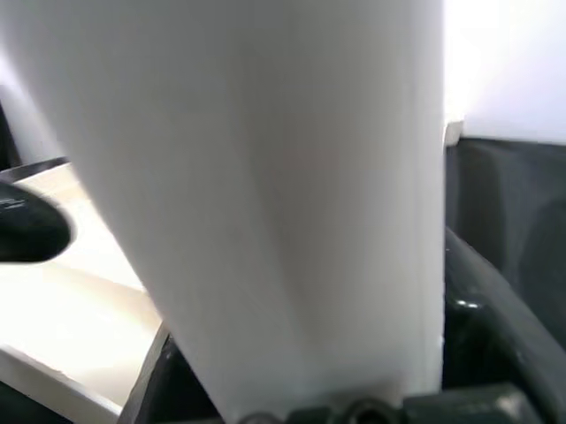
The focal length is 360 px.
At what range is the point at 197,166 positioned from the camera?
46 mm

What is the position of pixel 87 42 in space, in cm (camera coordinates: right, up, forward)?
(-2.2, 1.9, 4.0)

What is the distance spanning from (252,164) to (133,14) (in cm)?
2.1

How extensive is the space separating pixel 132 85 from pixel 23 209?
0.076 metres

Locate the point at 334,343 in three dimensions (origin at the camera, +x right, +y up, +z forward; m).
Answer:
(0.009, -0.023, 0.060)

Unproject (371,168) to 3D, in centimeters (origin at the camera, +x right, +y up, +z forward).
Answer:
(1.2, 0.5, 4.9)

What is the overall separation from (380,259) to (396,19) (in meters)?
0.033

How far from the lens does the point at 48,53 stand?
42mm

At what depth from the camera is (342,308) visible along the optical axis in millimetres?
57

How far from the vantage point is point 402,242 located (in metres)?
0.055

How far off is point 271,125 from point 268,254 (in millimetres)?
19

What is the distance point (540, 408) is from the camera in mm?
54

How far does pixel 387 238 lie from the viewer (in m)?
0.054

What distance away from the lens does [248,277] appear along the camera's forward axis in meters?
0.054

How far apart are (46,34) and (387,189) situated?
1.82 inches

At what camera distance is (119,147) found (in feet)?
0.150

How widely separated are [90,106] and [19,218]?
0.231 feet

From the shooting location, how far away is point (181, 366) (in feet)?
0.216
